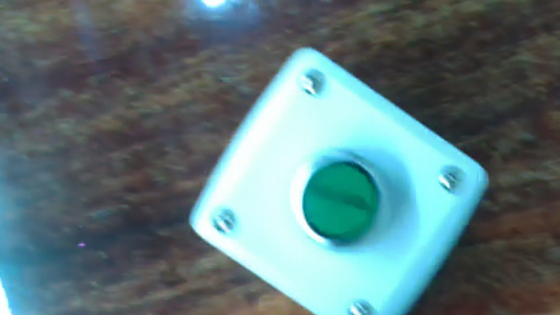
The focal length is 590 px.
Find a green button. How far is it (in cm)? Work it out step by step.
Pixel: (342, 191)
Endpoints: (340, 162), (340, 242)
Size in the image = 242 − 162 = 80 px
Real size ≈ 2.4 cm
Depth = focal length × real size / size in the image = 590 × 2.4 / 80 = 17.7 cm
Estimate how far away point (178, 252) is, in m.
0.261
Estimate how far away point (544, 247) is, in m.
0.262
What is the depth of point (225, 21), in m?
0.254
